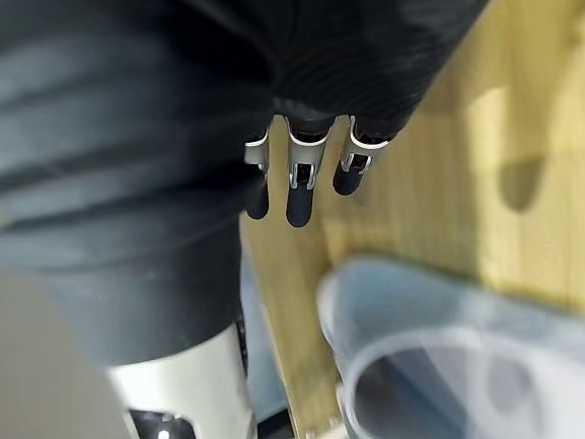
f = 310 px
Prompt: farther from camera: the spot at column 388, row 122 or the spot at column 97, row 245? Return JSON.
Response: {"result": "spot at column 388, row 122"}

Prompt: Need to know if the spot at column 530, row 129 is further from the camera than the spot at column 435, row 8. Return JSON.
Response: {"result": true}

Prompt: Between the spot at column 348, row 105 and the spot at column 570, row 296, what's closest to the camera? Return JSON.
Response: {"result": "spot at column 348, row 105"}

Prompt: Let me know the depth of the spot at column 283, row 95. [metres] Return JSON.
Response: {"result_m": 0.068}

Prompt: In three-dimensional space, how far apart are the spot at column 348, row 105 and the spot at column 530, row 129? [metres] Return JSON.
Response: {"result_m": 0.081}

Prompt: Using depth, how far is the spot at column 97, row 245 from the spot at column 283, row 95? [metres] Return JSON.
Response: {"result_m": 0.048}

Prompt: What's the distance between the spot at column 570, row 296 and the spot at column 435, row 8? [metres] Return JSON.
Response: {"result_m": 0.119}

